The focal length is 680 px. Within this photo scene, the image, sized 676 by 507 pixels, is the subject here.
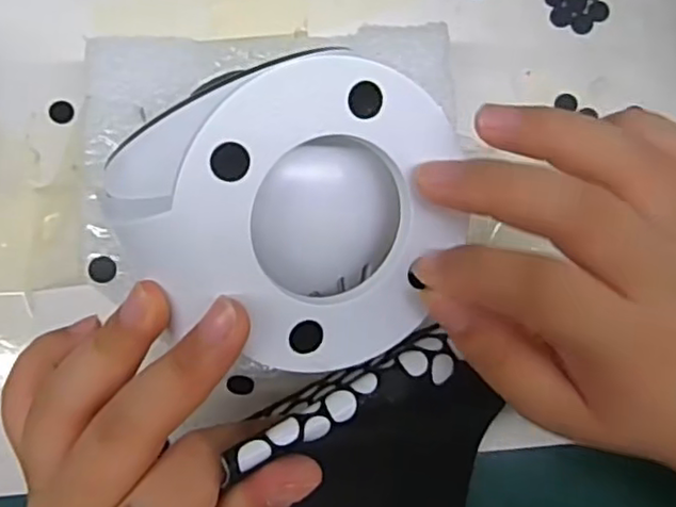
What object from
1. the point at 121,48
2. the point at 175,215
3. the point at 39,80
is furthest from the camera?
the point at 39,80

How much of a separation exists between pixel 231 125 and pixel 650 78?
0.233 metres

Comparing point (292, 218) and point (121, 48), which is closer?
point (292, 218)

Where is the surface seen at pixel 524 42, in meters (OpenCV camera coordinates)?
(0.087, -0.099, 0.316)

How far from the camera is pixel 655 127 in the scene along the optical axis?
0.630 ft

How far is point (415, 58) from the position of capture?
274 millimetres

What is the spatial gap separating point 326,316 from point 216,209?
45mm

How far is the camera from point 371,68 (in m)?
0.179

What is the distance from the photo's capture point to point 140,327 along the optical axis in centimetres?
17.8

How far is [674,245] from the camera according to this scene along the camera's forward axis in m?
0.183

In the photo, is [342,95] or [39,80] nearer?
[342,95]

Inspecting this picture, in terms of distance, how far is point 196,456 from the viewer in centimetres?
17.7

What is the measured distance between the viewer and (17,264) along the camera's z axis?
289 millimetres

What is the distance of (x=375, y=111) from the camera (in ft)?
0.597

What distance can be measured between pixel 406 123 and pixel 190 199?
0.205ft

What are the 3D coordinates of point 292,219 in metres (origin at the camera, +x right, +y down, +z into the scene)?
(-0.013, -0.010, 0.196)

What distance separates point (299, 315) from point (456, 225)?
54 millimetres

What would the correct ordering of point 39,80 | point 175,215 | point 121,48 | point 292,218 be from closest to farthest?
1. point 175,215
2. point 292,218
3. point 121,48
4. point 39,80

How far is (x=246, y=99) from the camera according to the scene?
0.168m

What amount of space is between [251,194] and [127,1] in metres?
0.184

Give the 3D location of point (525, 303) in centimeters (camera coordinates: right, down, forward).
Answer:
(4.8, 1.3, 17.2)

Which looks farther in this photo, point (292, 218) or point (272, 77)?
point (292, 218)

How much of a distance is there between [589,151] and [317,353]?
0.092 metres
